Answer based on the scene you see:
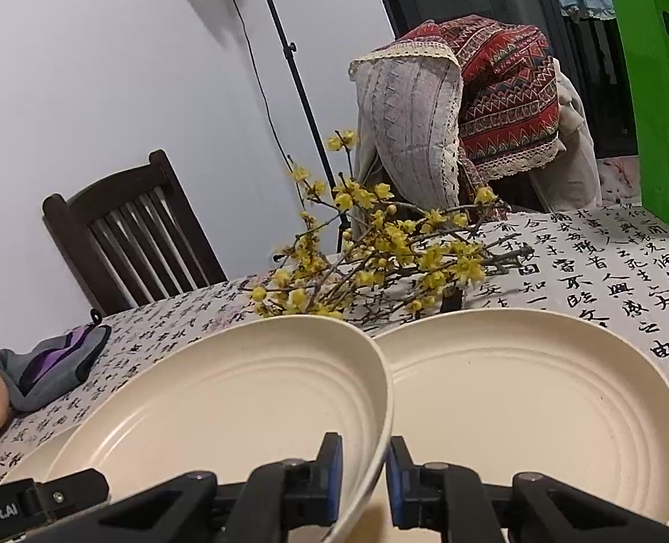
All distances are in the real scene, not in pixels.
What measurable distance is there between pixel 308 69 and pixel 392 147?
0.885 metres

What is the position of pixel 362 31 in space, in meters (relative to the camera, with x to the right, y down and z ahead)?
(0.094, -0.985, 1.574)

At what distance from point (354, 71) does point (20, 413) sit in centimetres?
100.8

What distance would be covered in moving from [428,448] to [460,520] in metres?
0.149

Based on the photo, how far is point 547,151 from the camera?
0.833 m

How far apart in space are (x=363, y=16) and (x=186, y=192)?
3.396 ft

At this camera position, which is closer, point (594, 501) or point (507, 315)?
point (594, 501)

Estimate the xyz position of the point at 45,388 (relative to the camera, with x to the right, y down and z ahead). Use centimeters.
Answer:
(-36.3, 12.8, 44.0)

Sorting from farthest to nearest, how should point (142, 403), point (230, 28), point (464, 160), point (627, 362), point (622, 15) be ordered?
point (230, 28)
point (464, 160)
point (622, 15)
point (142, 403)
point (627, 362)

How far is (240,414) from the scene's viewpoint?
21.6cm

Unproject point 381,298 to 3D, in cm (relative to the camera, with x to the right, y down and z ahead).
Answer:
(4.2, 2.4, 38.7)

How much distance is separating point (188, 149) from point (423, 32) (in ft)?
2.513

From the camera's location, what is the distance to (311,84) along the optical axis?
1.580 metres

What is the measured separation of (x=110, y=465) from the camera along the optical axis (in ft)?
0.676

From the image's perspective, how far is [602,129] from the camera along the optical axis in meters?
2.235

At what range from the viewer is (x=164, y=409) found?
0.775 feet

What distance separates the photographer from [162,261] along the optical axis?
993mm

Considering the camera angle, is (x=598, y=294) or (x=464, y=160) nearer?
(x=598, y=294)

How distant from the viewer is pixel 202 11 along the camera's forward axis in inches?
56.45

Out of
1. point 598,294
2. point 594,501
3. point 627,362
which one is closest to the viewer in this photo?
point 594,501

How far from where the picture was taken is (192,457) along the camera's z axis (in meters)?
0.203

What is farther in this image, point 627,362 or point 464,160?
point 464,160

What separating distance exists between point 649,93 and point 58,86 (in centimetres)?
107.0
